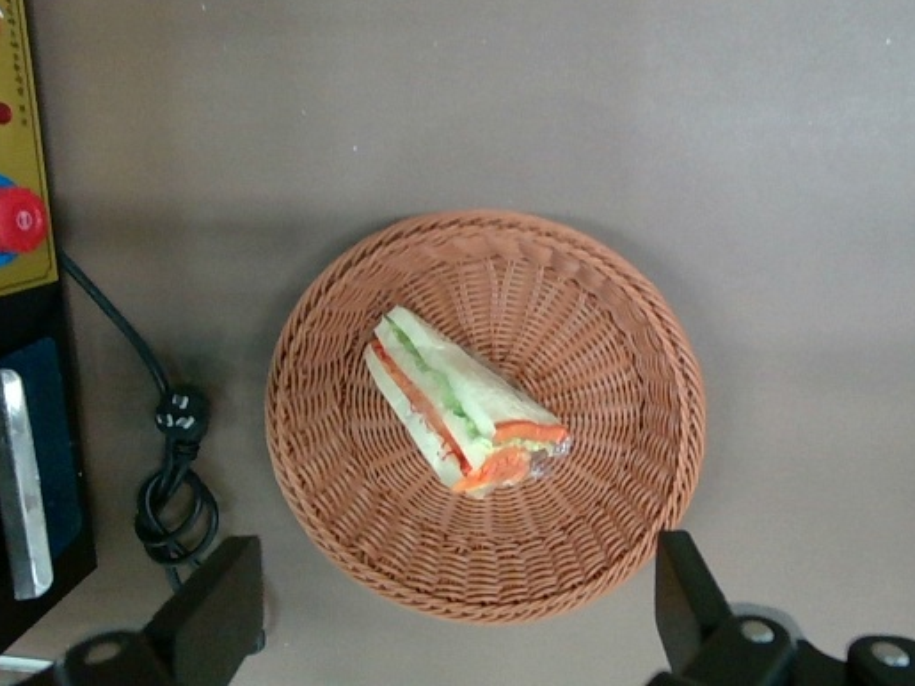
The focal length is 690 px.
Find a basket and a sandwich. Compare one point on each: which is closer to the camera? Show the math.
Basket: pixel (517, 544), depth ≈ 49.1 cm
Sandwich: pixel (466, 406), depth ≈ 43.0 cm
Comparison: 43.0 < 49.1
Answer: sandwich
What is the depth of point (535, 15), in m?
0.469
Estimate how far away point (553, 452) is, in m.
0.482
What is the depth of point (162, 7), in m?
0.471
